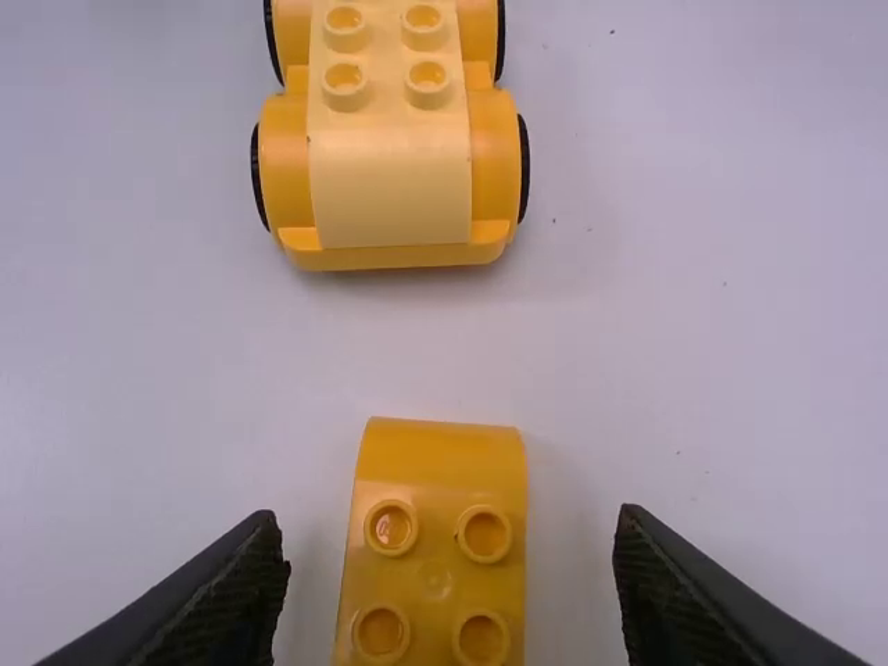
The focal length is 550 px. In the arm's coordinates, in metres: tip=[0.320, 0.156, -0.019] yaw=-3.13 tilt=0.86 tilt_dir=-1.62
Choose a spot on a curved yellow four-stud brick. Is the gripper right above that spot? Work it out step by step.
Curved yellow four-stud brick: at (434, 582)
Where the gripper would land: (449, 538)
Offset right in the image ≈ -0.003 m
Offset up in the image ≈ -0.007 m
Image right, in the arm's axes = (cos(yaw), sin(yaw)) = (cos(-3.13), sin(-3.13)) = (-1.000, -0.012)
Image up, in the arm's axes = (-sin(yaw), cos(yaw)) = (0.012, -1.000)
Move = offset right × image right + offset up × image up = -0.003 × (-1.000, -0.012) + (-0.007) × (0.012, -1.000) = (0.003, 0.007) m
Goal = tip + move = (0.320, 0.156) + (0.003, 0.007) = (0.323, 0.163) m
Distance to move = √(0.003² + 0.007²) = 0.008 m
Lined up (within 0.02 m)? 0.008 < 0.02, so yes
